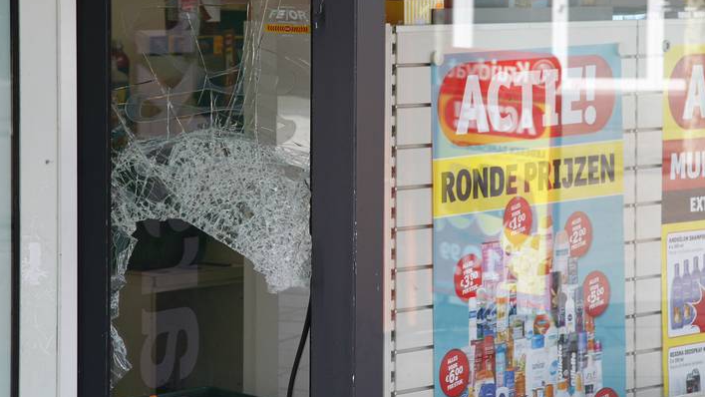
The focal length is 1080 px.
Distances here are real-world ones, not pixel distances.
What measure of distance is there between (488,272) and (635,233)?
0.53m

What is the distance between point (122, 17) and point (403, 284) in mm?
931

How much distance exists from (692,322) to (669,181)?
44 cm

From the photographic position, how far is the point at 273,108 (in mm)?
2424

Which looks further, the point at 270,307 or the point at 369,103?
the point at 270,307

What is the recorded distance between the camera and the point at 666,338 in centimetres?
317

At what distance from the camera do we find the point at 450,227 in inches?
107

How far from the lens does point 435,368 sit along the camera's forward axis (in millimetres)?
2734

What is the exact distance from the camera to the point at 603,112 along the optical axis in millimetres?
2998

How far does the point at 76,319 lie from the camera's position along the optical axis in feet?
8.28

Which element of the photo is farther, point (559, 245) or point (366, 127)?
point (559, 245)

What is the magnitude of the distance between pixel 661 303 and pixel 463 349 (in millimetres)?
724

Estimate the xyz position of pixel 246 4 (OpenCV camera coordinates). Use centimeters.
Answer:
(-24, -45, 249)

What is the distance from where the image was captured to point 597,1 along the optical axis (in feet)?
9.88

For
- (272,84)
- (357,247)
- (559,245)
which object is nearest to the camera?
(357,247)

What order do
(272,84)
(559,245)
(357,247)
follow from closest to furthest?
1. (357,247)
2. (272,84)
3. (559,245)

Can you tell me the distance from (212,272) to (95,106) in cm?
47

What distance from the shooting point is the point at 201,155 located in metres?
2.51

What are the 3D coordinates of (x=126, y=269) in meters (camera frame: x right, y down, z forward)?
(-0.54, 0.17, 2.59)

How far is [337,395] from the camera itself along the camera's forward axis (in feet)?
6.93

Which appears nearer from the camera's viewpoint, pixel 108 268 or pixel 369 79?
pixel 369 79

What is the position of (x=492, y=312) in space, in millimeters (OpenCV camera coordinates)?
(365, 299, 2817)

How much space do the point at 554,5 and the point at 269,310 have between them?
1.17 meters
